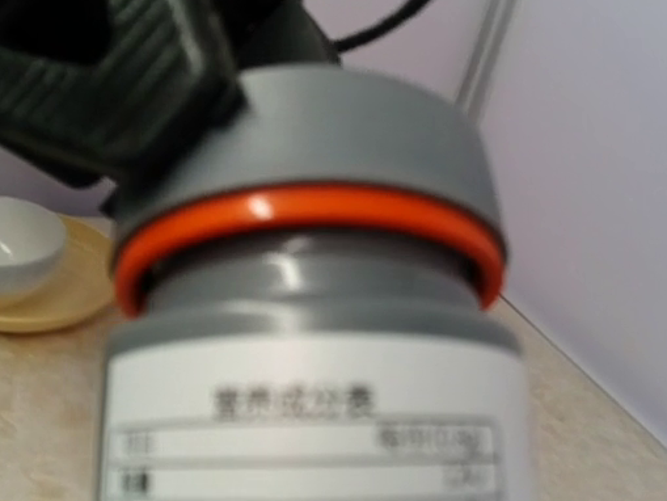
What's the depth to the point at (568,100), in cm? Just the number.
80.0
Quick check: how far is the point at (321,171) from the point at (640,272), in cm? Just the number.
72.8
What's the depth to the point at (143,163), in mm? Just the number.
66
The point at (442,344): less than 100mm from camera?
Yes
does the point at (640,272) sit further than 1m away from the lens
No
